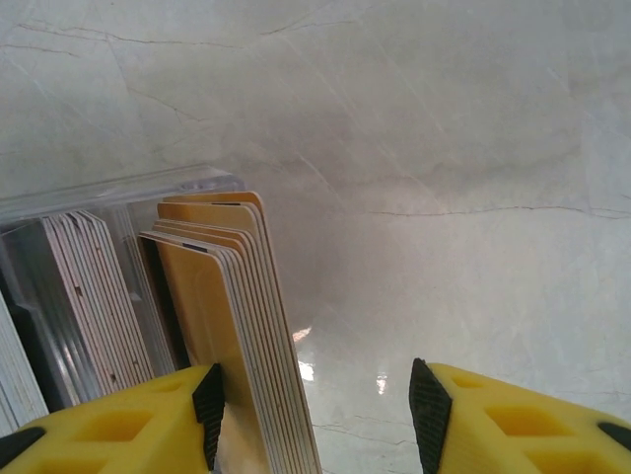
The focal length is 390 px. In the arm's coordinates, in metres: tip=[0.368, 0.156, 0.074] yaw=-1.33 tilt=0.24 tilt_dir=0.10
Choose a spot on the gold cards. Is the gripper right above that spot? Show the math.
Gold cards: pixel (222, 327)
Going straight down, the gripper lands at: (317, 384)
Gap right in the image ≈ -0.020 m
Gap up in the image ≈ 0.017 m
Image right, in the arm's axes = (cos(yaw), sin(yaw)) = (cos(-1.33), sin(-1.33)) = (0.238, -0.971)
Image up, in the arm's axes = (-sin(yaw), cos(yaw)) = (0.971, 0.238)
Move = gap right * image right + gap up * image up = -0.020 * (0.238, -0.971) + 0.017 * (0.971, 0.238) = (0.012, 0.023) m
Target = tip + move = (0.368, 0.156) + (0.012, 0.023) = (0.380, 0.179) m
Length of the move = sqrt(0.012^2 + 0.023^2) = 0.026 m
Lined up (within 0.02 m)? 0.026 >= 0.02, so no
